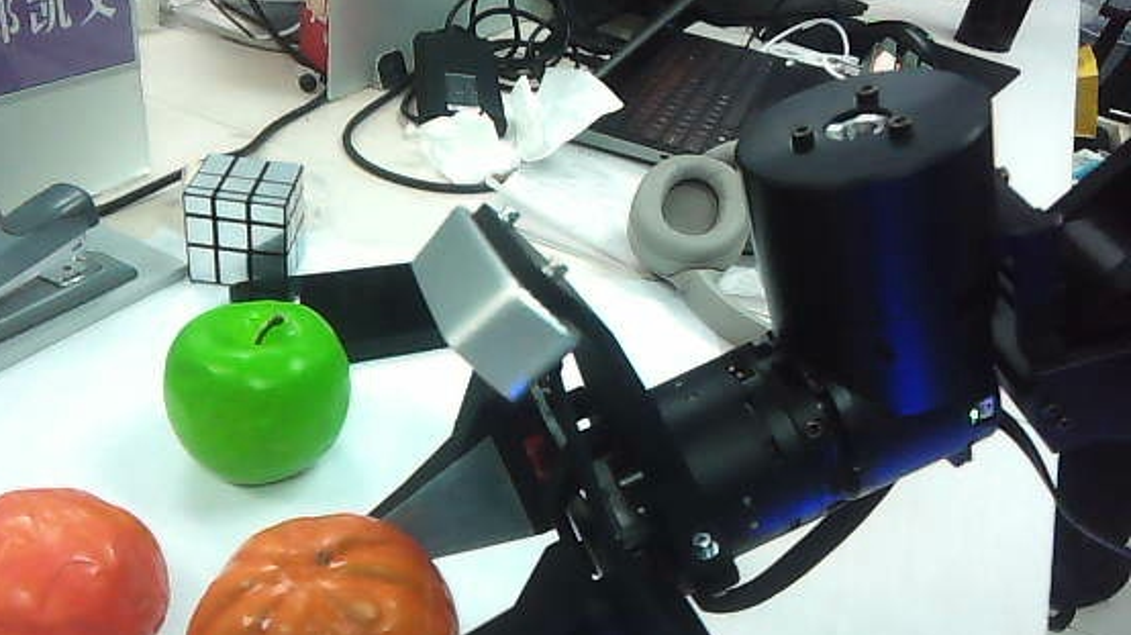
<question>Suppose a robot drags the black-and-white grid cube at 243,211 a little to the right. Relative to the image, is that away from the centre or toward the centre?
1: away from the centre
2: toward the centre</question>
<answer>2</answer>
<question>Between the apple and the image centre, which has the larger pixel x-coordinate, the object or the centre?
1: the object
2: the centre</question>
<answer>2</answer>
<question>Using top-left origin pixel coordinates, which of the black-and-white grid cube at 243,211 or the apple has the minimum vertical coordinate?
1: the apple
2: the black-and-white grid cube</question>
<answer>2</answer>
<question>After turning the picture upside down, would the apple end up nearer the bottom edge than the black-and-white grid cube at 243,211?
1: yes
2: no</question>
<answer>2</answer>
